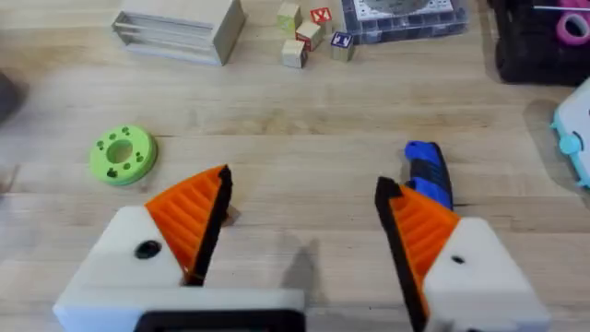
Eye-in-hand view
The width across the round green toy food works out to 0.087 m.
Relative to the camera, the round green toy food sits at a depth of 0.486 m.
